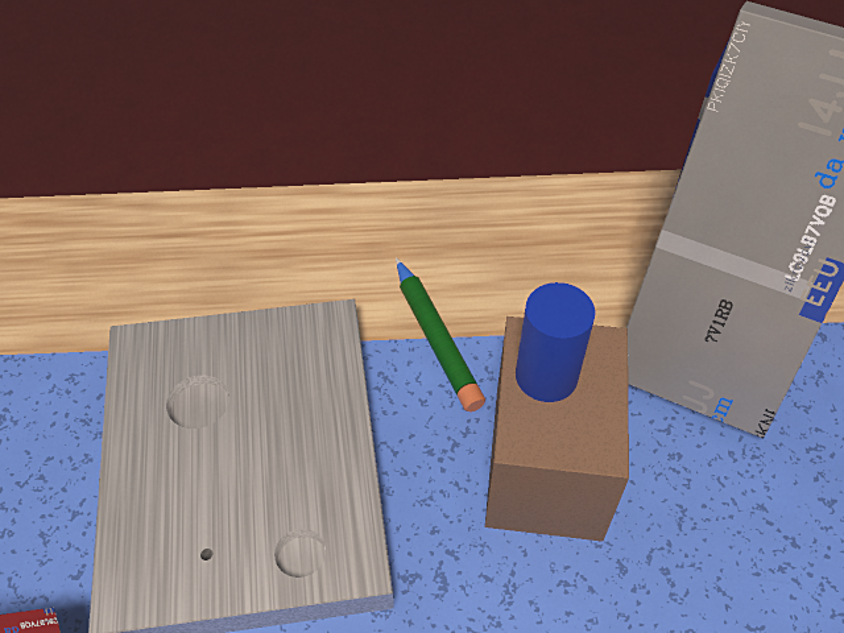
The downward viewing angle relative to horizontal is 54 degrees.
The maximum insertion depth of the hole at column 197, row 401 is 0.007 metres.
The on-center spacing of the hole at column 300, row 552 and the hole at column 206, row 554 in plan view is 0.036 metres.
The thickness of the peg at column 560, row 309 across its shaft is 0.024 metres.
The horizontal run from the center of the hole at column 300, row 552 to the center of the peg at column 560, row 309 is 0.109 metres.
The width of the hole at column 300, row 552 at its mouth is 0.020 metres.
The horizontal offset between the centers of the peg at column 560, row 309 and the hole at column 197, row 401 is 0.144 metres.
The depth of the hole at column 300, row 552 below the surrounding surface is 0.008 metres.
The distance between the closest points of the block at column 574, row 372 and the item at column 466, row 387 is 0.005 metres.
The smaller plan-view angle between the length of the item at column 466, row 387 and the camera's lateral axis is 67 degrees.
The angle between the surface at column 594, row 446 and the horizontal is 0 degrees.
